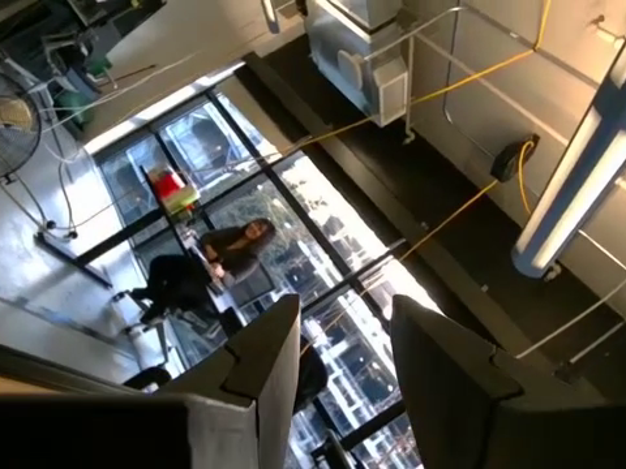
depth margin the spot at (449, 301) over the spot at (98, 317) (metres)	0.6
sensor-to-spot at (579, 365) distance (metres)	3.0
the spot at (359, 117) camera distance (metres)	4.3
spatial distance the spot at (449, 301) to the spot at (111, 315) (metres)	2.6
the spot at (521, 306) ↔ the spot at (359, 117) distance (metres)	2.3
